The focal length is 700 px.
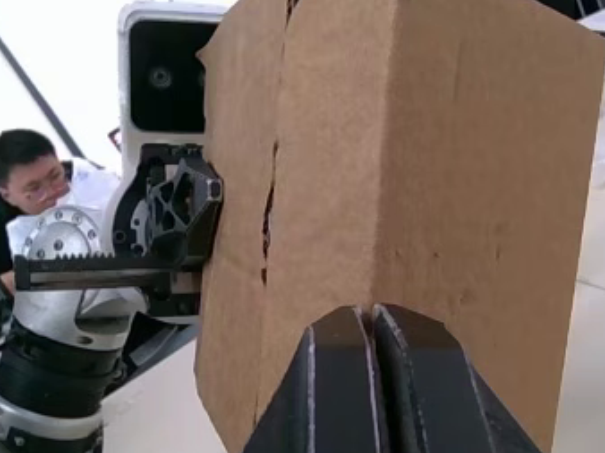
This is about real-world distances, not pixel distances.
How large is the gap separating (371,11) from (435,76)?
14mm

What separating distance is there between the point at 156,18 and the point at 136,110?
3.3 cm

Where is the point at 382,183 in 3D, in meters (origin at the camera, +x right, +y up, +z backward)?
(0.012, 0.006, -0.108)

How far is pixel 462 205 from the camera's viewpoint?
0.388 ft

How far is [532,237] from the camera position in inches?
5.08

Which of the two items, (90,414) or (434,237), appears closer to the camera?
(434,237)

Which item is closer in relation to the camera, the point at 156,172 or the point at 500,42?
the point at 500,42

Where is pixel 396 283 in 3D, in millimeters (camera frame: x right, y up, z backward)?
(14, -9, -110)

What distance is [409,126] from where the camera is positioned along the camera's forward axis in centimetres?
11.1

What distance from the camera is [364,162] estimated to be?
11.1 cm

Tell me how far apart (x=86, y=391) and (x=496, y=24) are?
12.10 inches

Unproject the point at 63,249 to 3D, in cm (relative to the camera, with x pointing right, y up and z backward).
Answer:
(-11.6, -1.1, -34.3)

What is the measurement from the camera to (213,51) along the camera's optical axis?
22.2 cm

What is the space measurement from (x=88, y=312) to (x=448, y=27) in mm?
276

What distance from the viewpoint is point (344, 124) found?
0.384 feet

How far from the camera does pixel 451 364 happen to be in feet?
0.242

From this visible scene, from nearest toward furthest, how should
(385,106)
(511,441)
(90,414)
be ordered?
(511,441)
(385,106)
(90,414)

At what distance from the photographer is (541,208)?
0.425 feet

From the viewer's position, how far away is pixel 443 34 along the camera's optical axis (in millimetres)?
113

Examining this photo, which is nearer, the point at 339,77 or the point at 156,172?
the point at 339,77

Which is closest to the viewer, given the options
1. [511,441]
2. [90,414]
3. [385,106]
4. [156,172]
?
[511,441]

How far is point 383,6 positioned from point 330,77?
16 mm

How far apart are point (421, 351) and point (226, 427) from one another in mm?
106
